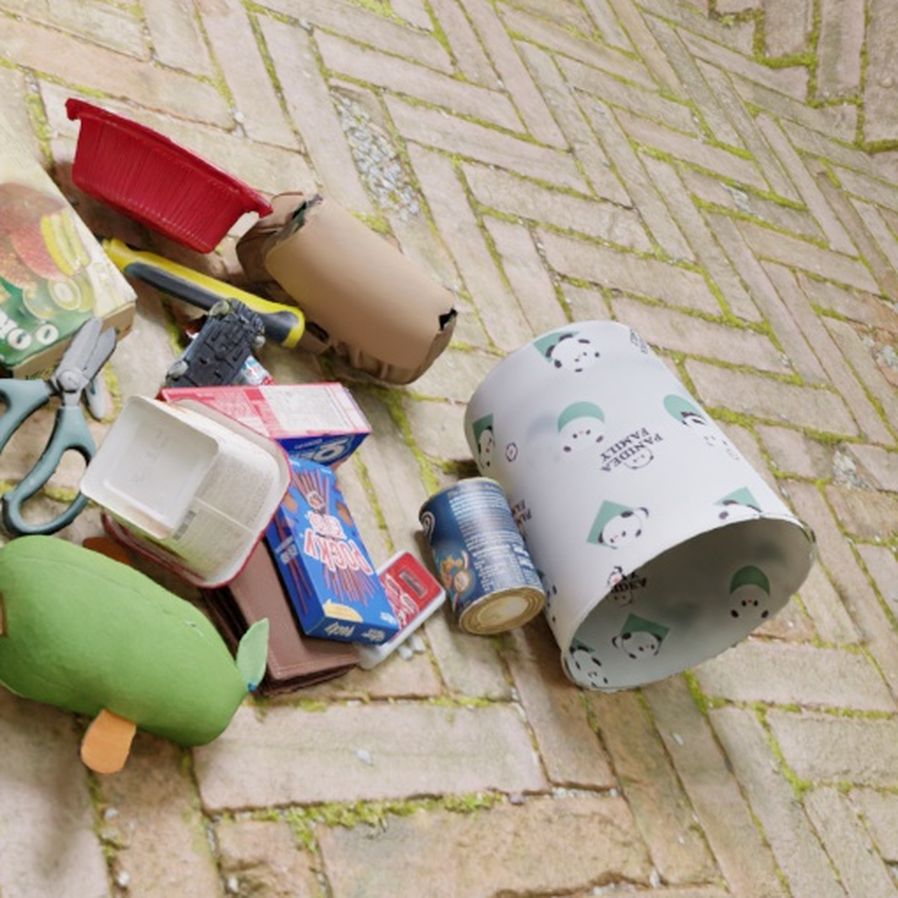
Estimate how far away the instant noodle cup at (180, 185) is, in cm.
135.6
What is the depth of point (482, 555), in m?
1.292
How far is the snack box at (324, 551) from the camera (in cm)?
121.8
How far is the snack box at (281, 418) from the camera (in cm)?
127.8
